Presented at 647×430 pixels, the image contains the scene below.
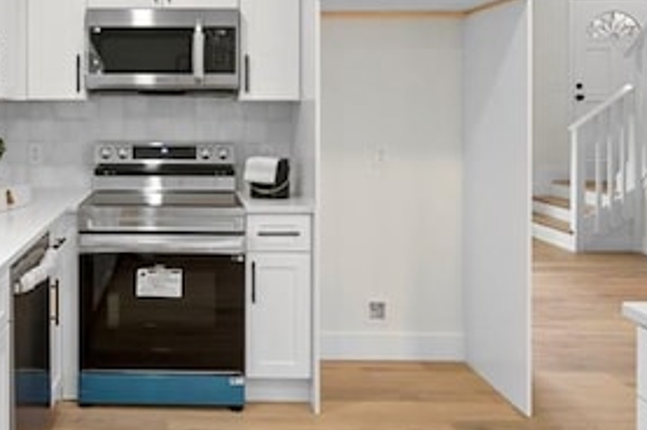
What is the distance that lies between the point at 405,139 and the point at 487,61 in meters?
0.62

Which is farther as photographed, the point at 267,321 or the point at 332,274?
the point at 332,274

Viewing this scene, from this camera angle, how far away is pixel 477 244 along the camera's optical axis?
4.40m

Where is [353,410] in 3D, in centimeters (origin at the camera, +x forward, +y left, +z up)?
(385, -11, -86)

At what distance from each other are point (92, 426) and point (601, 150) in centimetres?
662

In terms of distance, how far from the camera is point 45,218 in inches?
123

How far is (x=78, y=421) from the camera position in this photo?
11.3 ft

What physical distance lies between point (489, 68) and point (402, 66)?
1.69 ft

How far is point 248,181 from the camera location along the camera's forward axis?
13.1 ft

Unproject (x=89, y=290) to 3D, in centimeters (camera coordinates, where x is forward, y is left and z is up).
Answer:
(354, 104, -34)

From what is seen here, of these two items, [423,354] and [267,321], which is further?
[423,354]

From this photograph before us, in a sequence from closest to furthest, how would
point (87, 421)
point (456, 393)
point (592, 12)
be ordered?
point (87, 421) → point (456, 393) → point (592, 12)

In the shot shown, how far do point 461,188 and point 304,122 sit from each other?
3.42 ft

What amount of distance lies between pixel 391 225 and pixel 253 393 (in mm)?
1246

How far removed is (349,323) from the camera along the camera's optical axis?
15.1 ft

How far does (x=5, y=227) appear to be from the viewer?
287 cm

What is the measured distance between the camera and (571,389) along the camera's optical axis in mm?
4342

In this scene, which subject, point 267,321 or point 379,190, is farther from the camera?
point 379,190

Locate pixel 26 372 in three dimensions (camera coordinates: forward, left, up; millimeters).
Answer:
(2586, 967, -521)

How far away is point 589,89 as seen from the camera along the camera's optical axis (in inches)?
399

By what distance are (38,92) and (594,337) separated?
3.57m

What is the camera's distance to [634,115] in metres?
8.55

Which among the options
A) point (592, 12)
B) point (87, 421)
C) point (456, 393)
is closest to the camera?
point (87, 421)
